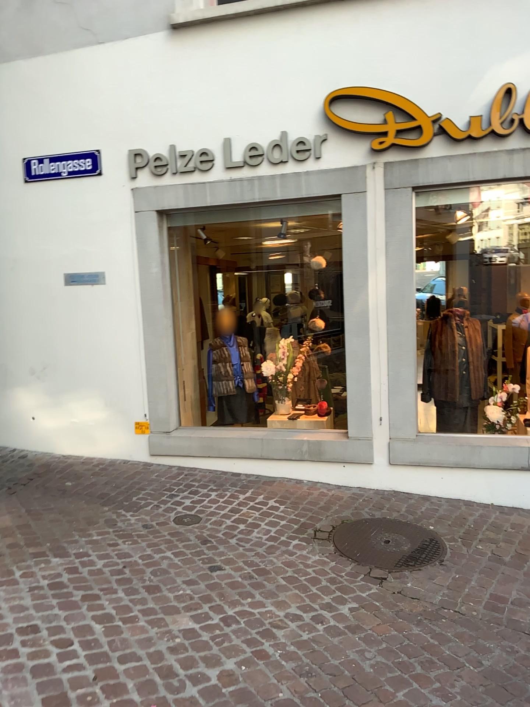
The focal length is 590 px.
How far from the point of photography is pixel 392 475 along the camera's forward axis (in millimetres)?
4598

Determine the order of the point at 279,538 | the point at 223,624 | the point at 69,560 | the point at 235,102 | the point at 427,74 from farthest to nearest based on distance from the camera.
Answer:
the point at 235,102, the point at 427,74, the point at 279,538, the point at 69,560, the point at 223,624

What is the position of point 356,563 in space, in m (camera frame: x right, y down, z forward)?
(0.53, 1.25, 3.45)

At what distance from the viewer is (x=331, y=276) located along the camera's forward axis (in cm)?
496

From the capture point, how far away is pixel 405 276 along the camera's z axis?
175 inches

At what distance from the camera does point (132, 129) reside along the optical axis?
16.2 ft

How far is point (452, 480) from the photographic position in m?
4.46

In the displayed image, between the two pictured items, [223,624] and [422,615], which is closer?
[223,624]

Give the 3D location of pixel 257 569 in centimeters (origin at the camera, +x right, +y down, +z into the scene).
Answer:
(-5, 122, 329)

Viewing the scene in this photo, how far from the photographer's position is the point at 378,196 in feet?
14.4

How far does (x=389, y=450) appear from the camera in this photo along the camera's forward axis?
458cm

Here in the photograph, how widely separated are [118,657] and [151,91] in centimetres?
417

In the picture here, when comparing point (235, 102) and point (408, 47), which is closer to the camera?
point (408, 47)

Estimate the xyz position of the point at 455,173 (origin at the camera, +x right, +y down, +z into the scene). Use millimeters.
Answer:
(1372, -1285, 4254)

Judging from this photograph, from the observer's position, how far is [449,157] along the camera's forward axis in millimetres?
4230

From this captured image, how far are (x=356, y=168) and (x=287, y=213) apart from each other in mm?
666

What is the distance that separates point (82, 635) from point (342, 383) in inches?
116

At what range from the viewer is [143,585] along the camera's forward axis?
118 inches

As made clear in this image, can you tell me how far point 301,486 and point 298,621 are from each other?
195cm

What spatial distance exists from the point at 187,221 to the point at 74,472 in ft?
7.57

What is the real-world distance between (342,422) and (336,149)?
2.18 meters

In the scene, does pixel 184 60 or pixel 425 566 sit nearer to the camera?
pixel 425 566

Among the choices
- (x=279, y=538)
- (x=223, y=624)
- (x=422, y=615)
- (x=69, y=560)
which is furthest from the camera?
(x=279, y=538)
